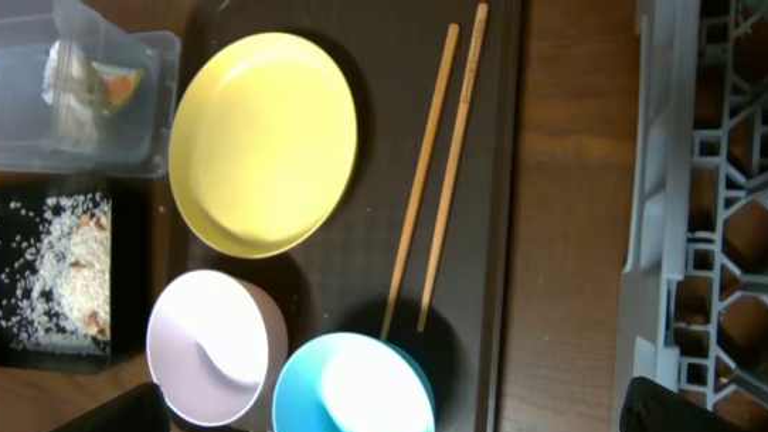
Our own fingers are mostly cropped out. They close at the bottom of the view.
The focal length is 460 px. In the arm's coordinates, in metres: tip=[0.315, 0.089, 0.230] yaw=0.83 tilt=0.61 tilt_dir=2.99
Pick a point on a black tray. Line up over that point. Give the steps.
Black tray: pixel (381, 36)
Where the gripper would land: (512, 325)
Offset right in the image ≈ -0.094 m
Offset up in the image ≈ 0.219 m
Image right, in the arm's axes = (cos(yaw), sin(yaw)) = (cos(0.83), sin(0.83)) = (0.675, 0.738)
Image up, in the arm's axes = (-sin(yaw), cos(yaw)) = (-0.738, 0.675)
Move = offset right × image right + offset up × image up = -0.094 × (0.675, 0.738) + 0.219 × (-0.738, 0.675) = (-0.225, 0.078) m
New position = tip + move = (0.315, 0.089) + (-0.225, 0.078) = (0.090, 0.167) m
Length of the move = √((-0.225)² + 0.078²) = 0.238 m
Already lined up (within 0.02 m)? 0.238 ≥ 0.02, so no
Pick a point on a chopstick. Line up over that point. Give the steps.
Chopstick: pixel (451, 162)
Where the gripper would land: (512, 325)
Offset right in the image ≈ -0.040 m
Offset up in the image ≈ 0.115 m
Image right, in the arm's axes = (cos(yaw), sin(yaw)) = (cos(0.83), sin(0.83)) = (0.675, 0.738)
Image up, in the arm's axes = (-sin(yaw), cos(yaw)) = (-0.738, 0.675)
Move = offset right × image right + offset up × image up = -0.040 × (0.675, 0.738) + 0.115 × (-0.738, 0.675) = (-0.112, 0.048) m
New position = tip + move = (0.315, 0.089) + (-0.112, 0.048) = (0.203, 0.137) m
Length of the move = √((-0.112)² + 0.048²) = 0.122 m
Already lined up (within 0.02 m)? 0.122 ≥ 0.02, so no
